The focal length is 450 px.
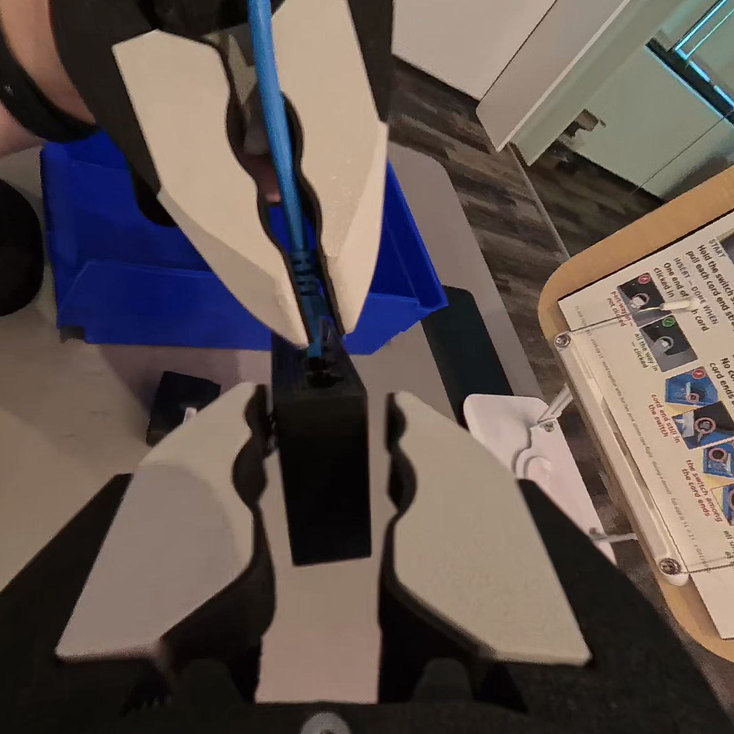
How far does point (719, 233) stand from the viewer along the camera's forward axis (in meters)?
0.386

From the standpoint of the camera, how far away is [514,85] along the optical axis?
327.7 centimetres

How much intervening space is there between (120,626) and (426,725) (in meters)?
0.043

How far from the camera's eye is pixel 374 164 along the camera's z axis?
0.431 feet

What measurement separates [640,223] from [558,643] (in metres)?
0.439

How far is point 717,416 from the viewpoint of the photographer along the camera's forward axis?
1.151ft

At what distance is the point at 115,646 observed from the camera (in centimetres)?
5.3

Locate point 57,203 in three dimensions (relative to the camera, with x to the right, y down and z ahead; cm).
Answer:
(-21.2, -10.7, 30.6)

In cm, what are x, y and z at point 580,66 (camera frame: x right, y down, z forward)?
(127.4, -179.3, 322.4)

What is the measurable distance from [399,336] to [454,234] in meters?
0.262

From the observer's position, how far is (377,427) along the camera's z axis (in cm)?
43.1

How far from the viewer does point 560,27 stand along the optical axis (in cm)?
304.2

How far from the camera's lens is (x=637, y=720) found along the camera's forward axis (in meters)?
0.052

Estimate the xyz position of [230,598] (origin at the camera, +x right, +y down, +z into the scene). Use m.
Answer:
(-0.021, 0.035, 0.061)

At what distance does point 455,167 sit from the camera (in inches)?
111.34

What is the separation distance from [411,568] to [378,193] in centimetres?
10.2
